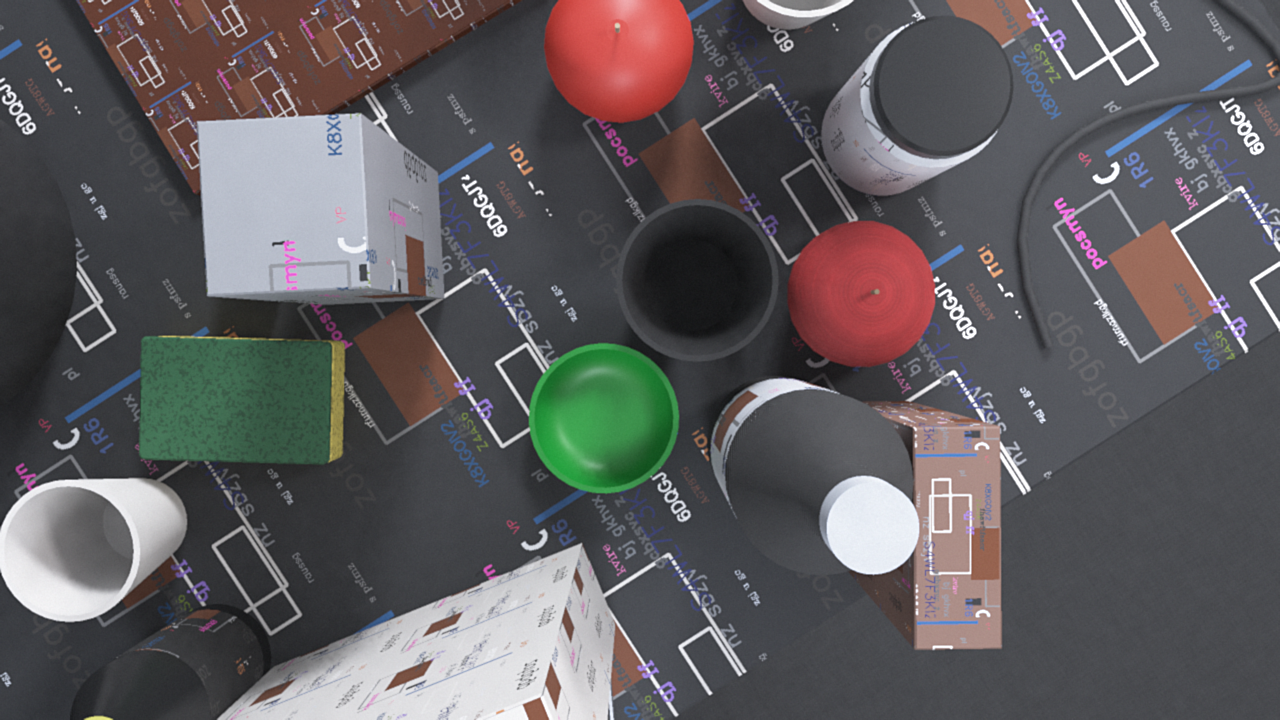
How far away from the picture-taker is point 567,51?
0.642m

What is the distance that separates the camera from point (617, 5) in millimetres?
634

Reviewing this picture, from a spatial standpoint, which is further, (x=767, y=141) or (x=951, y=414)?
(x=767, y=141)

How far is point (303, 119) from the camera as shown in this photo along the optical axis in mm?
511

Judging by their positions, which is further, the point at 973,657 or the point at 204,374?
the point at 973,657

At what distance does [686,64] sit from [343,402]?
0.265 metres

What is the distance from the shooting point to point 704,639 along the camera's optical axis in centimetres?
71.4

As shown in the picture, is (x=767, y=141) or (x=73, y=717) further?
(x=767, y=141)

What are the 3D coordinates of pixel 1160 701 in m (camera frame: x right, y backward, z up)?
(0.617, -1.500, -0.405)

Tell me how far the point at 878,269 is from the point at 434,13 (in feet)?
0.919

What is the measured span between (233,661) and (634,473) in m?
0.232

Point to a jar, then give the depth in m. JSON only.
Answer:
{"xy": [918, 105], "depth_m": 0.557}

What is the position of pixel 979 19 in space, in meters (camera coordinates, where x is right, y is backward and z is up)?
(0.189, -0.705, 0.190)

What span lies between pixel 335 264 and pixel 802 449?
0.202 m

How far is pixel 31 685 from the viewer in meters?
0.715

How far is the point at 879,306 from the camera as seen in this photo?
25.12 inches

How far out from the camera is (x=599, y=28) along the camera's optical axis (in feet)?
2.079

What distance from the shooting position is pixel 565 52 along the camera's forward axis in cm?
64.3
